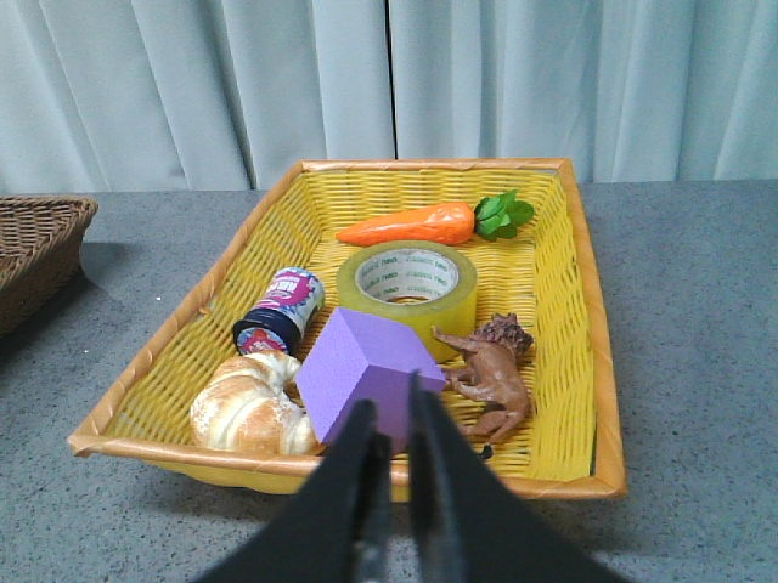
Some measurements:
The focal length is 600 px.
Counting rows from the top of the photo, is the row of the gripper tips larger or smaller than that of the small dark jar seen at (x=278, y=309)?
The row number is larger for the gripper tips.
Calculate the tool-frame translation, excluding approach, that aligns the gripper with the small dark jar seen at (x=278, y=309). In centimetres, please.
Aligning the claw with the small dark jar seen at (x=278, y=309) in the gripper's own frame takes 8.5 cm to the left and 10.7 cm down.
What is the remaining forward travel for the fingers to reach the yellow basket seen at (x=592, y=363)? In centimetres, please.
The yellow basket seen at (x=592, y=363) is 21.6 cm ahead.
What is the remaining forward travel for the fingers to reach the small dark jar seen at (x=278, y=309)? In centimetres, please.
The small dark jar seen at (x=278, y=309) is 31.0 cm ahead.
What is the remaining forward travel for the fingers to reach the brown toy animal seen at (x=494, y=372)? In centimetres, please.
The brown toy animal seen at (x=494, y=372) is 24.9 cm ahead.
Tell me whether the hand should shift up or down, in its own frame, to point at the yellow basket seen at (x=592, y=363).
For pointing at the yellow basket seen at (x=592, y=363), the required vertical shift in the tool frame is down.
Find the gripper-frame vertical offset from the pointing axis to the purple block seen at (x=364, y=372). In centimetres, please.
The gripper's vertical error to the purple block seen at (x=364, y=372), expressed in its own frame, is 9.2 cm down.
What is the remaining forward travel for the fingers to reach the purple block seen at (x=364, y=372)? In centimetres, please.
The purple block seen at (x=364, y=372) is 19.0 cm ahead.
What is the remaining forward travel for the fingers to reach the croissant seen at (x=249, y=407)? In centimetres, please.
The croissant seen at (x=249, y=407) is 20.5 cm ahead.
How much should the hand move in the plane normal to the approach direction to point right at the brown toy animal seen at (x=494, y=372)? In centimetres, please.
The alignment correction needed for the brown toy animal seen at (x=494, y=372) in the gripper's own frame is 6.6 cm to the right and 12.5 cm down.
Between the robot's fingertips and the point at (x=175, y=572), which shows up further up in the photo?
In the photo, the robot's fingertips appear further up.
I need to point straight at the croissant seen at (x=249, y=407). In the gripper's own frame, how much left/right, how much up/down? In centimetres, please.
In the gripper frame, pointing the fingers straight at the croissant seen at (x=249, y=407) calls for a shift of 8.4 cm to the left and 12.5 cm down.
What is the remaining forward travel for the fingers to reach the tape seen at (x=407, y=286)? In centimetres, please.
The tape seen at (x=407, y=286) is 38.4 cm ahead.
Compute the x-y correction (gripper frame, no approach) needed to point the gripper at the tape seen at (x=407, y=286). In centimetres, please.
To center the tape seen at (x=407, y=286) on the tool axis, the gripper moves 1.4 cm to the right and 11.8 cm down.
